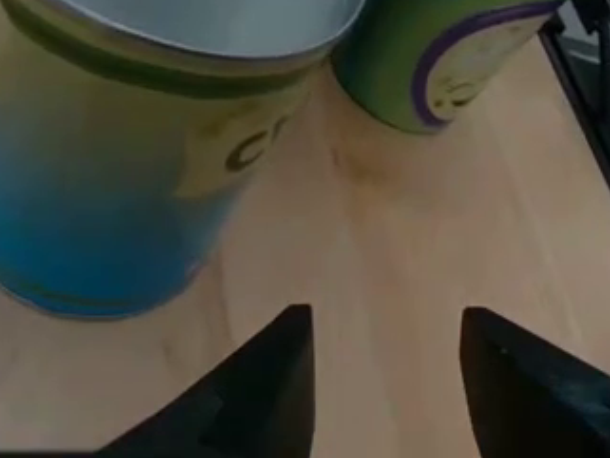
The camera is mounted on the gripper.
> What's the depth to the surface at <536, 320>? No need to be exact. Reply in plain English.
I'd say 9 inches.
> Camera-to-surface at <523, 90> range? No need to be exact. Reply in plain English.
12 inches or so.
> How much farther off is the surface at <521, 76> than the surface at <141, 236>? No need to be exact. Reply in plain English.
7 inches behind.
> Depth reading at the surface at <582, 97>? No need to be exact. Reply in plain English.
It's about 12 inches away.
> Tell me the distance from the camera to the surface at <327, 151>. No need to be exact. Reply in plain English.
Estimated at 9 inches.
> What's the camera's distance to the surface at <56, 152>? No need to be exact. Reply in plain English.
The surface at <56, 152> sits about 4 inches away.
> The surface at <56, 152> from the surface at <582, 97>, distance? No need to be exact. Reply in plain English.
Looks like 11 inches.
